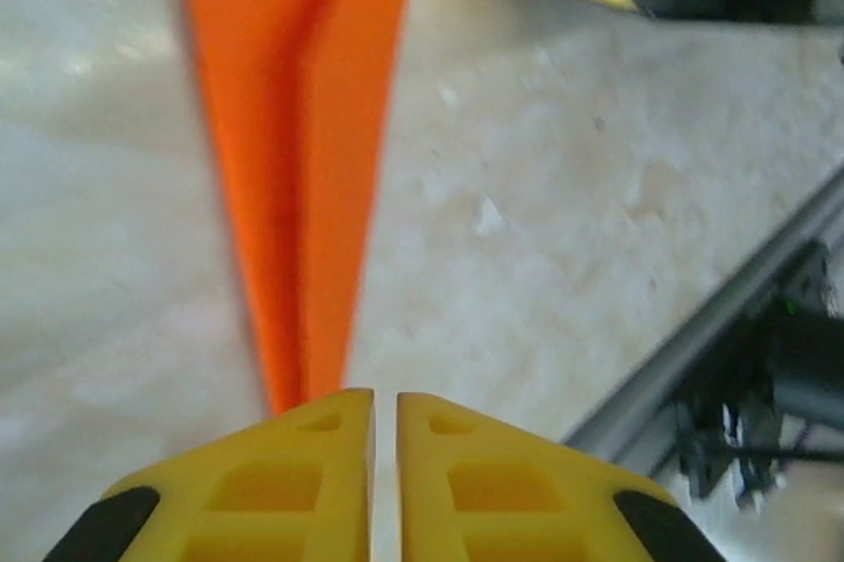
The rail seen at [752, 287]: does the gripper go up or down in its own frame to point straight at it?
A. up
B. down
B
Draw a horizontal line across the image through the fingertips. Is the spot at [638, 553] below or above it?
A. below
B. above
A
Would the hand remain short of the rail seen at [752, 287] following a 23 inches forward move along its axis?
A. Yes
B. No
B
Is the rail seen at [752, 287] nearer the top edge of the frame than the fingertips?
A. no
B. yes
B
